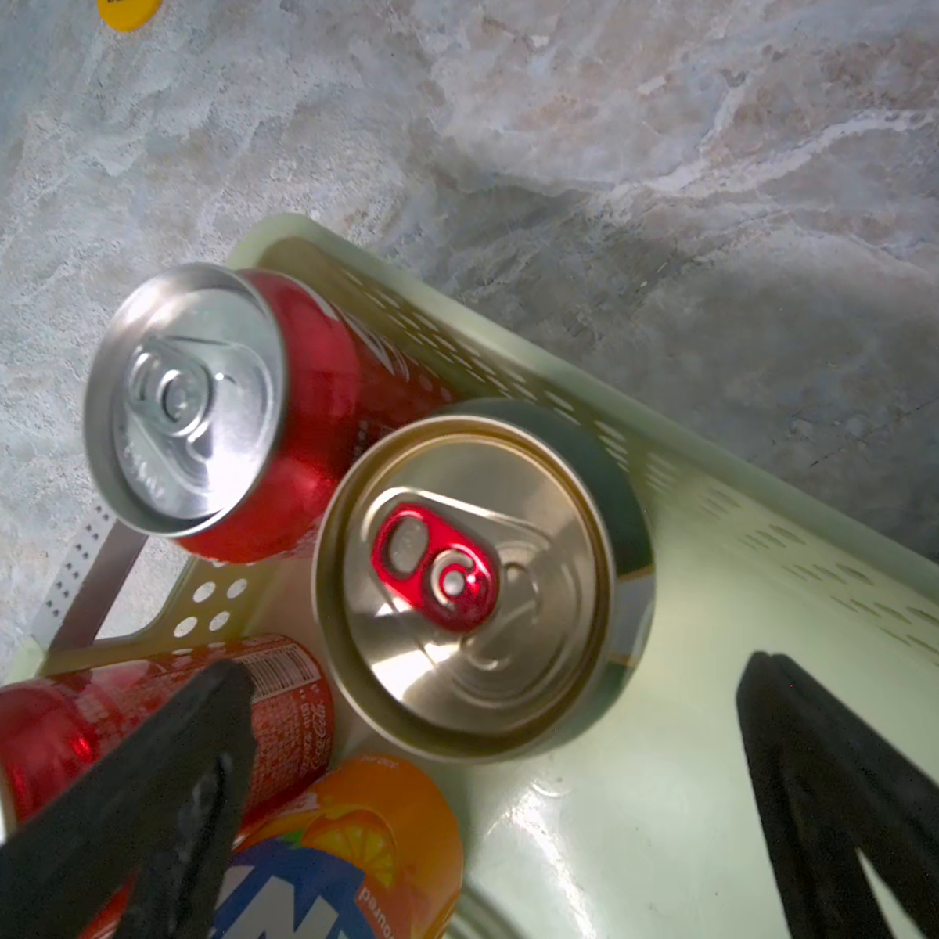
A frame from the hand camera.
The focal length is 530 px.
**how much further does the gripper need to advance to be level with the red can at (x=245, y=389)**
approximately 4.7 cm

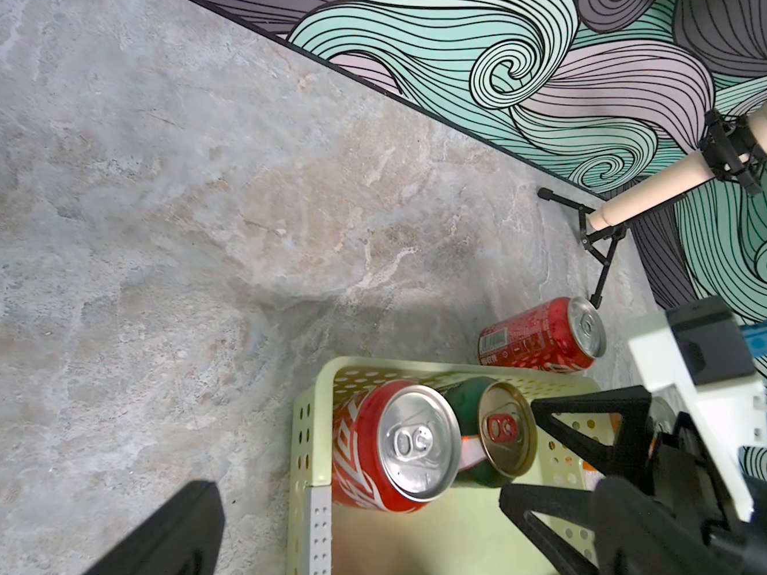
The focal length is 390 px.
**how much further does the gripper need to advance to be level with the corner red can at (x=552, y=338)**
approximately 22.0 cm

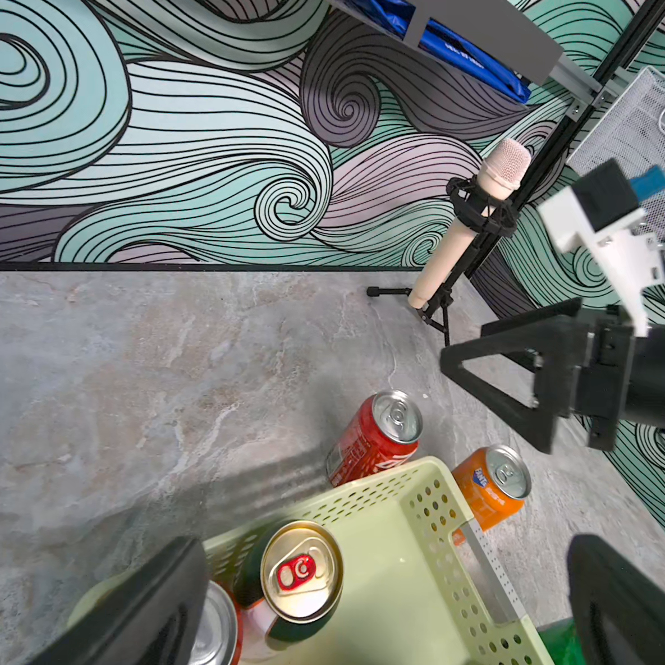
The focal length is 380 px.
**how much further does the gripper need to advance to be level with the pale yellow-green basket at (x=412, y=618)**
approximately 14.3 cm

